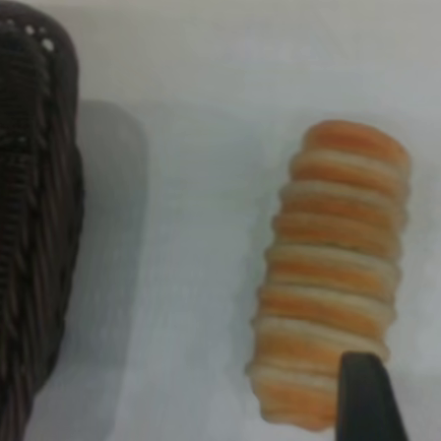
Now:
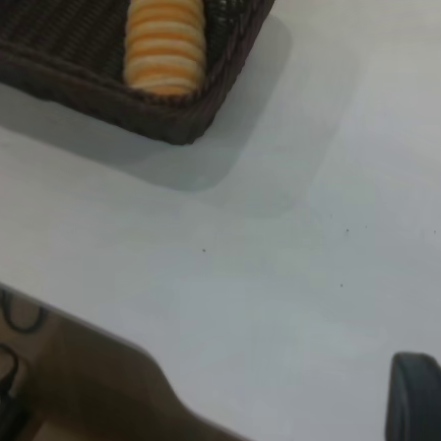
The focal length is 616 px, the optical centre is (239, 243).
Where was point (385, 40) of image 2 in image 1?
[284, 95]
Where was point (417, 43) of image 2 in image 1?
[333, 85]
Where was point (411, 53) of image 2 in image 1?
[329, 106]
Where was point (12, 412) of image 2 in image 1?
out of view
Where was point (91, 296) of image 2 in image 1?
out of view
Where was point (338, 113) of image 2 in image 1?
[250, 250]
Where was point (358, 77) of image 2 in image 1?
[261, 177]
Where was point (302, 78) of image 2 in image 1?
[178, 206]
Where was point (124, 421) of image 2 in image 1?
out of view
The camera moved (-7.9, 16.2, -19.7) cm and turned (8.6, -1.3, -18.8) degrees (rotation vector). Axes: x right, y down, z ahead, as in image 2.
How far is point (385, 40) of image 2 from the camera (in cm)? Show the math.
Match in image 1: (284, 95)
Lens distortion: small
Corrected for the turn = (284, 95) rotated by (-8.6, 1.3, 18.8) degrees = (326, 212)
Parallax in y = 212 − 40 = 172 px
Pixels from centre = 212 − 243 = -31 px
Depth = (focal length × move down − pixels from centre × move ahead) ÷ parallax = (616 × 16.2 − (-31) × (-19.7)) ÷ 172 = (9979.2 − 610.7) ÷ 172 = 9368.5 ÷ 172 = 54.5 cm
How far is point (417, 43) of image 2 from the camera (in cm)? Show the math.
Match in image 1: (333, 85)
Lens distortion: small
Corrected for the turn = (333, 85) rotated by (-8.6, 1.3, 18.8) degrees = (375, 218)
Parallax in y = 218 − 43 = 175 px
Pixels from centre = 218 − 243 = -25 px
Depth = (focal length × move down − pixels from centre × move ahead) ÷ parallax = (616 × 16.2 − (-25) × (-19.7)) ÷ 175 = (9979.2 − 492.5) ÷ 175 = 9486.7 ÷ 175 = 54.2 cm
